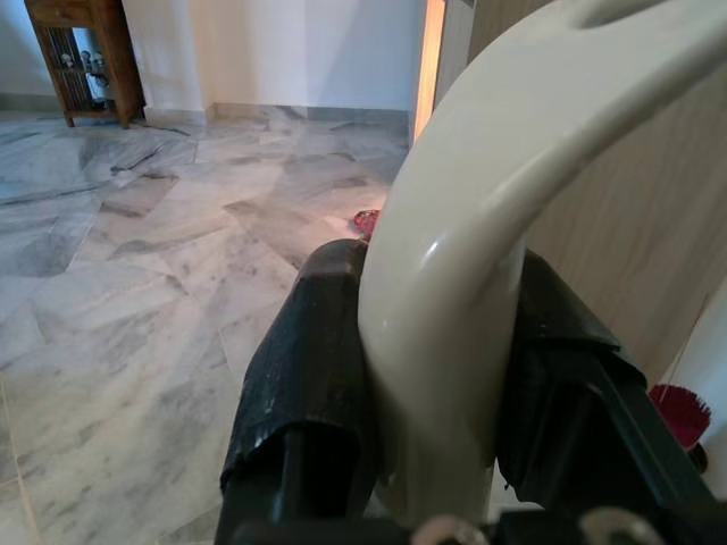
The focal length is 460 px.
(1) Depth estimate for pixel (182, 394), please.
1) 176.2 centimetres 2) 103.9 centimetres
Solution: 2
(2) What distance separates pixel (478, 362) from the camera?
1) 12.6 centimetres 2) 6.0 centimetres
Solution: 2
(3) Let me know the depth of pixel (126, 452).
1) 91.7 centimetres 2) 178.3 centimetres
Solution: 1
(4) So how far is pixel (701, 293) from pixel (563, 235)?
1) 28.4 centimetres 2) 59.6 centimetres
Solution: 1
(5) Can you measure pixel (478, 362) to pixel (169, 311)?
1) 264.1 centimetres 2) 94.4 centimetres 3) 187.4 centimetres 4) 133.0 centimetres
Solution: 4
